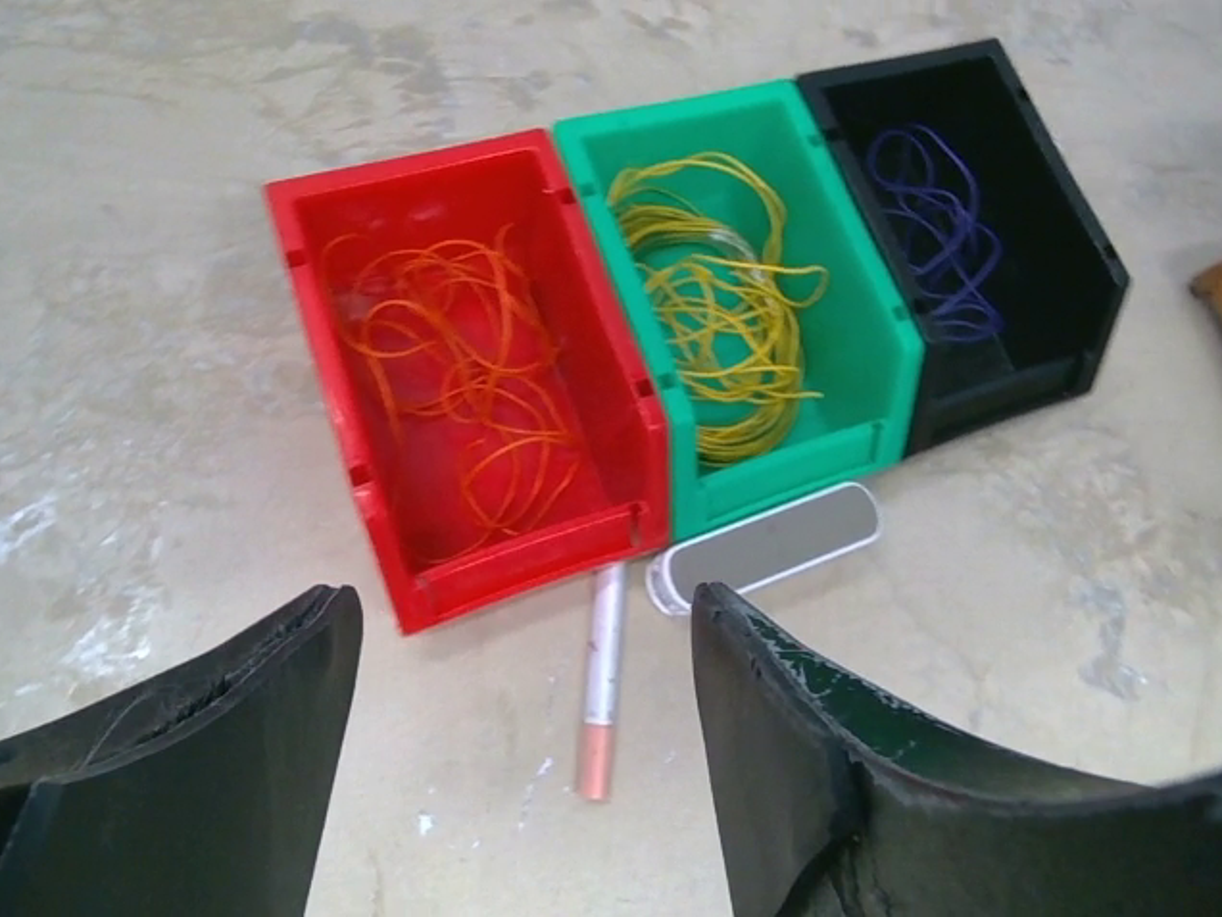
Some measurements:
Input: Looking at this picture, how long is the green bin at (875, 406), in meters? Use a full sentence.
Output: At full length, the green bin at (875, 406) measures close to 0.183 meters.
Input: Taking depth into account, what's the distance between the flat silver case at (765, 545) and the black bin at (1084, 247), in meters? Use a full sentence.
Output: The Euclidean distance from the flat silver case at (765, 545) to the black bin at (1084, 247) measures 0.214 meters.
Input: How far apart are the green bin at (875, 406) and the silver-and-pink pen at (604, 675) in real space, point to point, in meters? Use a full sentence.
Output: The real-world distance between the green bin at (875, 406) and the silver-and-pink pen at (604, 675) is approximately 0.172 meters.
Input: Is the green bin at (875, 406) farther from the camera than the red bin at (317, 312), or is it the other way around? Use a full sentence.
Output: When the green bin at (875, 406) and the red bin at (317, 312) are compared by camera distance, the farther is the green bin.
